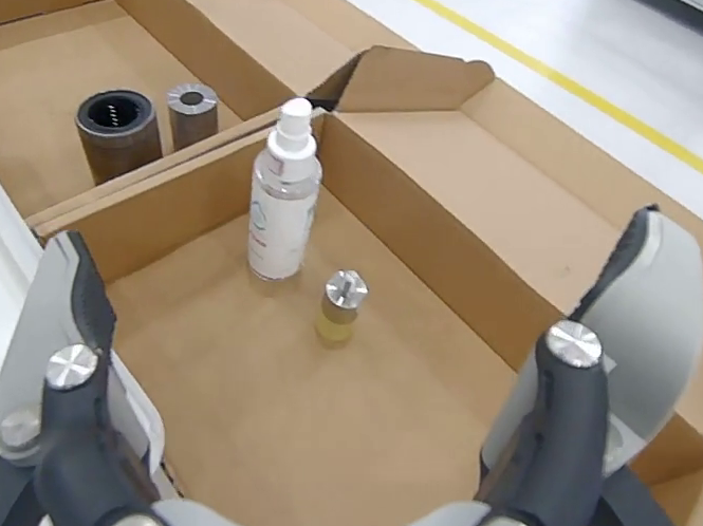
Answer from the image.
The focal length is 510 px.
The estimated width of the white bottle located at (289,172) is 0.039m.
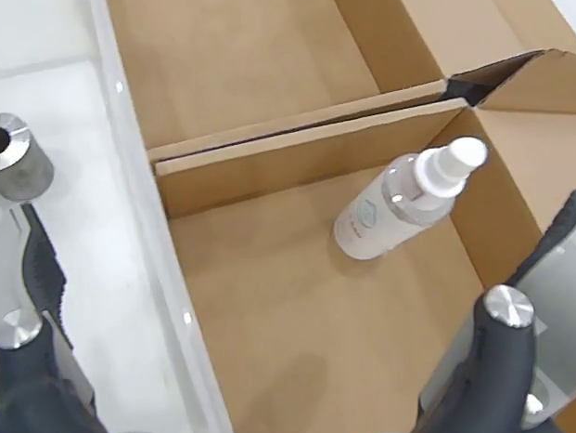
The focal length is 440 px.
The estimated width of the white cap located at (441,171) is 0.033m.
